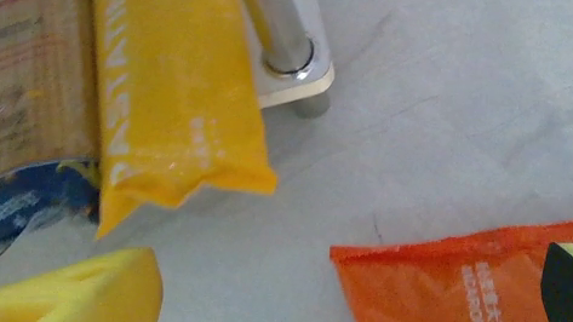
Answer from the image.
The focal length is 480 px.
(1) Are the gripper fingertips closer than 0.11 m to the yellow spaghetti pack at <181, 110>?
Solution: Nope.
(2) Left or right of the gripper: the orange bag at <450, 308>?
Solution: right
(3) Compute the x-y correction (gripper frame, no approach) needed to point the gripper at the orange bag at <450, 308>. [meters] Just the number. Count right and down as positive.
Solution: [0.046, 0.109]
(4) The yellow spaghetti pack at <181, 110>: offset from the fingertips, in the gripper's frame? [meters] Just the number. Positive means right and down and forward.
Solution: [-0.072, 0.025, 0.111]
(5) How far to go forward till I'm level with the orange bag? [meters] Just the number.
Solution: 0.081
